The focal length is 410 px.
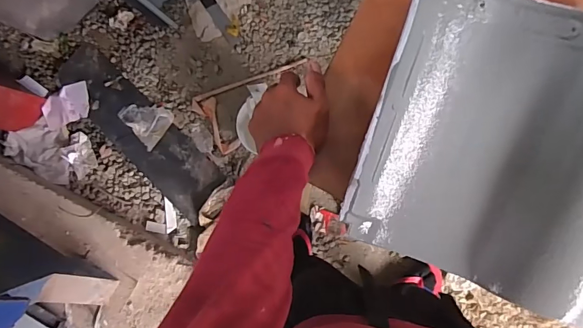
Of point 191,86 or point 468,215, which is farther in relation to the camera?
point 191,86

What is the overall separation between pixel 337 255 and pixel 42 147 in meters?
1.107

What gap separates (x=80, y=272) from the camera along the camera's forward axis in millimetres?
1221

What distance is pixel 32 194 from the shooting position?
1285 millimetres

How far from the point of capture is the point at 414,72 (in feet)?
1.518

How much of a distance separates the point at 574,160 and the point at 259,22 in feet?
3.543

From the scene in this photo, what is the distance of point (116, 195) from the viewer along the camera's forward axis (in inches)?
56.19

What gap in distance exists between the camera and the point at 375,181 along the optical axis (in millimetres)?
475

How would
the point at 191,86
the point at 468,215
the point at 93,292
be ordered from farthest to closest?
the point at 191,86 > the point at 93,292 > the point at 468,215

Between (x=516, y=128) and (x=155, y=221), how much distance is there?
1176mm

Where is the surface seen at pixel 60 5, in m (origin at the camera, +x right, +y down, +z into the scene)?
(-0.886, -0.603, 1.546)

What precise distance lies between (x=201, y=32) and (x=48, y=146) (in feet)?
2.249

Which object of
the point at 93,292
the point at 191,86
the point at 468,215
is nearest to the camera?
the point at 468,215

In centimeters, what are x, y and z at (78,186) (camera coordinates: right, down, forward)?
(-76.0, 8.2, 141.8)

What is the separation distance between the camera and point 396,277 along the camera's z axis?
1273 mm

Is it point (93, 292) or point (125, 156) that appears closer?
point (93, 292)

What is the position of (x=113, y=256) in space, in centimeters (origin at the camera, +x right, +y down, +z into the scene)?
(-57.9, 30.2, 129.1)

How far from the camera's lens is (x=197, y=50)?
1394 millimetres

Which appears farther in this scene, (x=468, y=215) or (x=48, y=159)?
(x=48, y=159)

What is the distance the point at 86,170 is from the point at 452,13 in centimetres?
132.5

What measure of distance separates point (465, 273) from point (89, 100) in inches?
52.92

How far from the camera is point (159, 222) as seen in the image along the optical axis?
138.2cm

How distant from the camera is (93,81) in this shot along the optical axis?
55.88 inches
